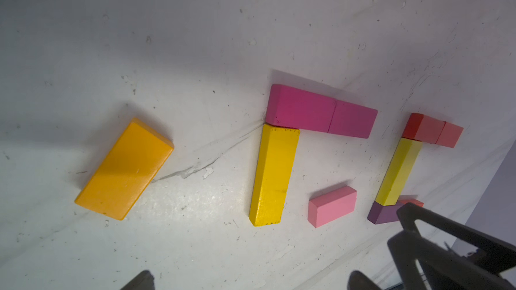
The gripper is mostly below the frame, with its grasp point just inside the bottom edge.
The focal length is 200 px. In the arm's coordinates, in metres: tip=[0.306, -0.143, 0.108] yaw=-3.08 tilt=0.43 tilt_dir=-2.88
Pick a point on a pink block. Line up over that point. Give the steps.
Pink block: at (331, 205)
Spot straight below the gripper: (211, 196)
Error right in the picture ≈ 0.134 m
Error up in the picture ≈ -0.037 m
Picture right, in the arm's axes = (cos(yaw), sin(yaw)) = (cos(-3.08), sin(-3.08)) = (-0.998, -0.062)
Picture up, in the arm's axes = (-sin(yaw), cos(yaw)) = (0.062, -0.998)
Move = error right × picture right + error up × picture up = 0.134 × (-0.998, -0.062) + (-0.037) × (0.062, -0.998) = (-0.136, 0.029) m
Goal = tip + move = (0.306, -0.143) + (-0.136, 0.029) = (0.170, -0.114) m
Length of the move = √((-0.136)² + 0.029²) = 0.139 m
Lined up to begin with (within 0.02 m)? 0.139 ≥ 0.02, so no
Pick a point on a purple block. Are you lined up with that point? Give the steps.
Purple block: at (382, 214)
Spot straight below the gripper: (211, 196)
Error right in the picture ≈ 0.235 m
Error up in the picture ≈ -0.077 m
Picture right, in the arm's axes = (cos(yaw), sin(yaw)) = (cos(-3.08), sin(-3.08)) = (-0.998, -0.062)
Picture up, in the arm's axes = (-sin(yaw), cos(yaw)) = (0.062, -0.998)
Move = error right × picture right + error up × picture up = 0.235 × (-0.998, -0.062) + (-0.077) × (0.062, -0.998) = (-0.239, 0.062) m
Goal = tip + move = (0.306, -0.143) + (-0.239, 0.062) = (0.067, -0.081) m
Length of the move = √((-0.239)² + 0.062²) = 0.247 m
Lined up (within 0.02 m)? 0.247 ≥ 0.02, so no
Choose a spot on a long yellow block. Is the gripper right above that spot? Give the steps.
Long yellow block: at (407, 151)
Spot straight below the gripper: (211, 196)
Error right in the picture ≈ 0.248 m
Error up in the picture ≈ 0.010 m
Picture right, in the arm's axes = (cos(yaw), sin(yaw)) = (cos(-3.08), sin(-3.08)) = (-0.998, -0.062)
Picture up, in the arm's axes = (-sin(yaw), cos(yaw)) = (0.062, -0.998)
Move = error right × picture right + error up × picture up = 0.248 × (-0.998, -0.062) + 0.010 × (0.062, -0.998) = (-0.247, -0.025) m
Goal = tip + move = (0.306, -0.143) + (-0.247, -0.025) = (0.059, -0.168) m
Length of the move = √((-0.247)² + (-0.025)²) = 0.248 m
Lined up (within 0.02 m)? 0.248 ≥ 0.02, so no
